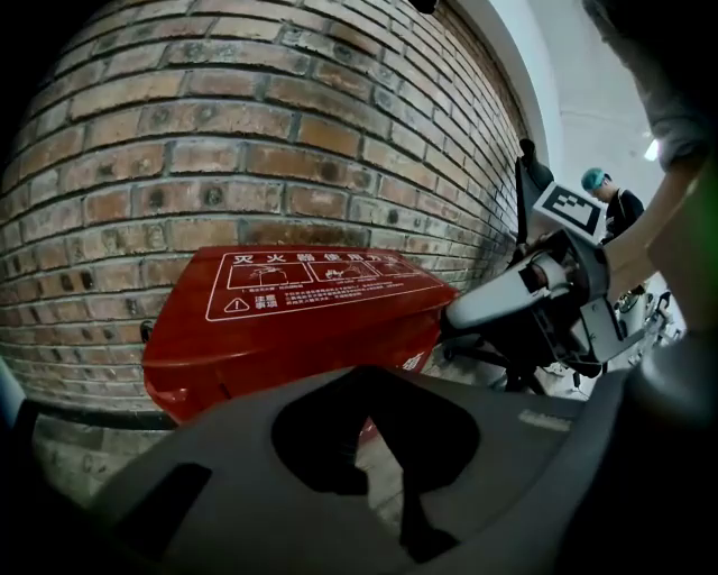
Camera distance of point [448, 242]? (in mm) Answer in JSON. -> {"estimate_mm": 546}
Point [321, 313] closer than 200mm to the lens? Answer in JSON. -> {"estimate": true}
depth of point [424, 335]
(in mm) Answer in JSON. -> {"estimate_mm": 221}
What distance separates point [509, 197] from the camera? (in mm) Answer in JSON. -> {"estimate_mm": 732}
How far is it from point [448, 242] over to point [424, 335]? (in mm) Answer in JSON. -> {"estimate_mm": 448}
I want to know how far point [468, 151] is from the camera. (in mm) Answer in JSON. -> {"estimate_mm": 410}
